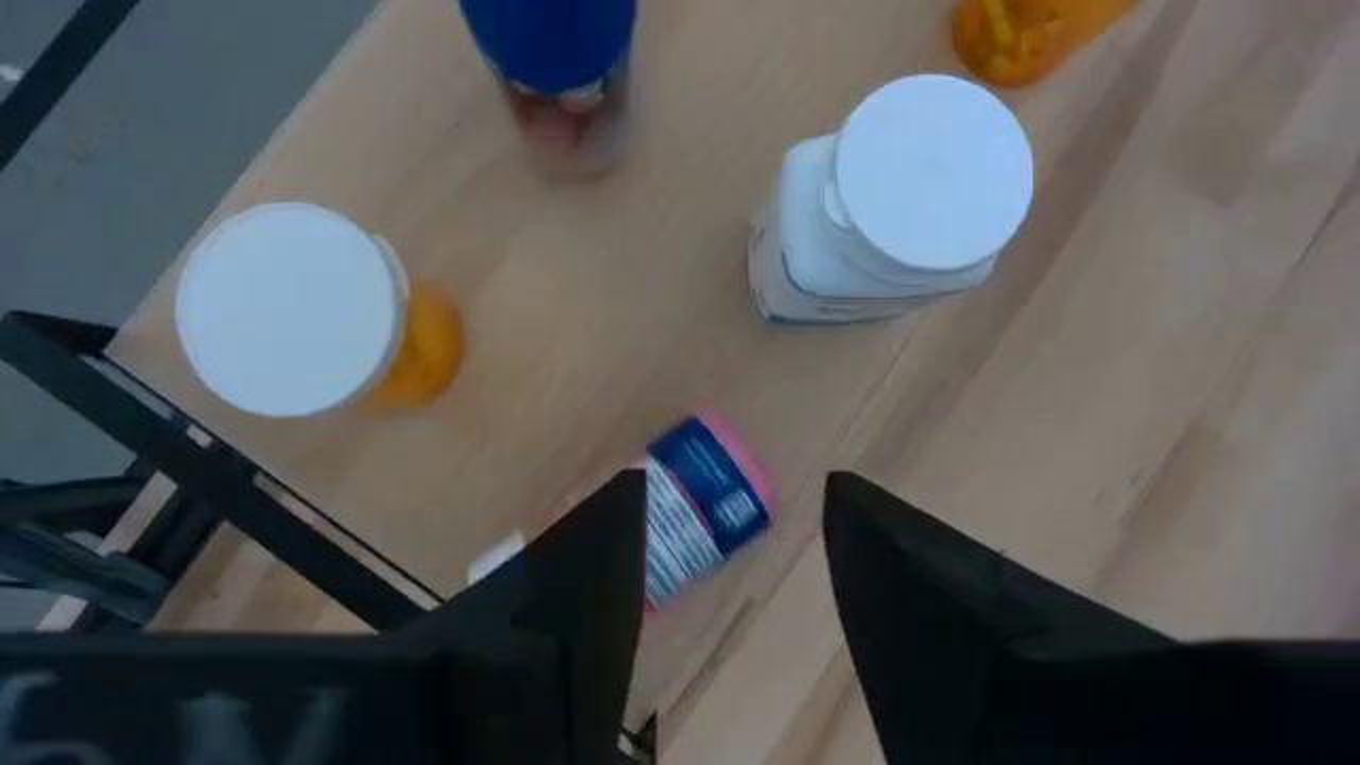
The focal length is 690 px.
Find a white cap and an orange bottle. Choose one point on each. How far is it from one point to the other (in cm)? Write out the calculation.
White cap: at (290, 304), depth ≈ 14.0 cm
Orange bottle: at (1016, 35), depth ≈ 20.1 cm
Offset across the image ≈ 19.9 cm
Depth offset = 20.1 − 14.0 = 6.1 cm
Distance = √(offset across the image² + depth offset²) = √(19.9² + 6.1²) = 20.8 cm
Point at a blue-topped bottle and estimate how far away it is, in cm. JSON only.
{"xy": [555, 43], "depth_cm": 13.8}
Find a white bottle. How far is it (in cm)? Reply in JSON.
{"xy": [889, 219], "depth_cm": 12.9}
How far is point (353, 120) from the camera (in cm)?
20.8
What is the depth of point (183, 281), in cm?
13.9
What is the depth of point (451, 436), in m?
0.205
